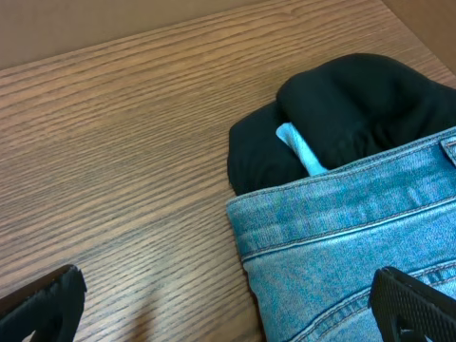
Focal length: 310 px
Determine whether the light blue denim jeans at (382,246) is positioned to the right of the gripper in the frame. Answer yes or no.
yes
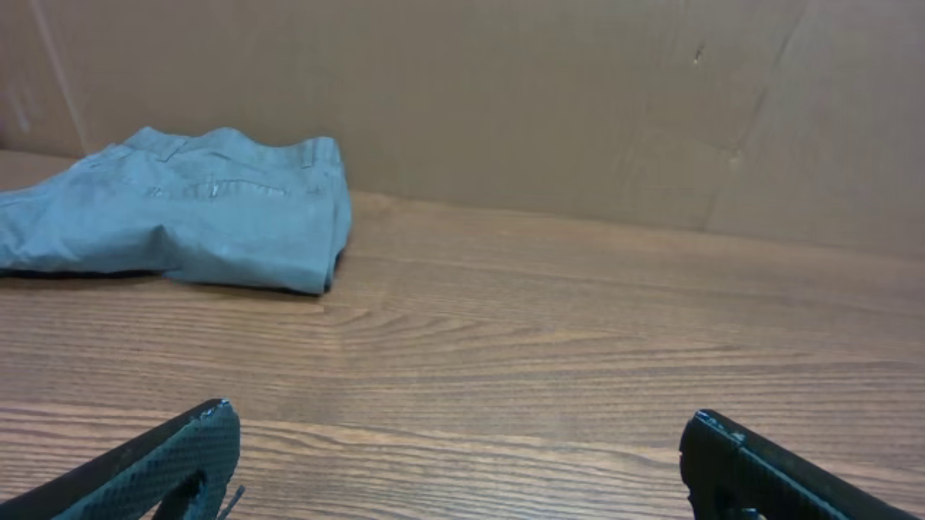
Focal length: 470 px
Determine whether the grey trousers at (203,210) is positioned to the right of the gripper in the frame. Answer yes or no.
no
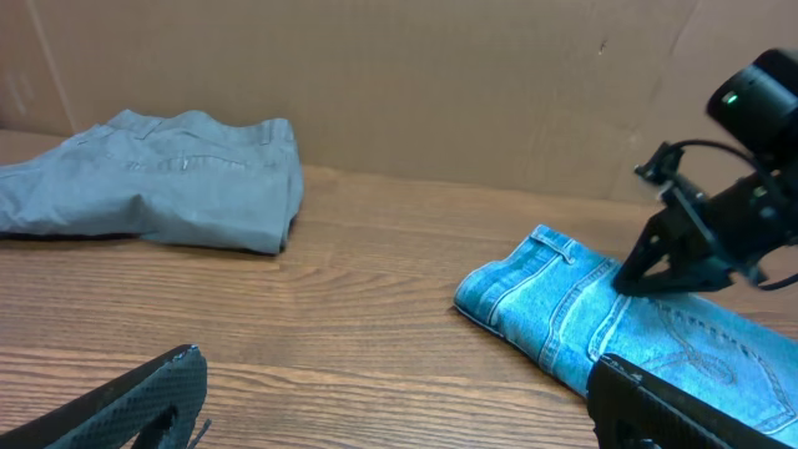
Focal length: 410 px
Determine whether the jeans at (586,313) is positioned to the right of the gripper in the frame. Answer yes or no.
yes
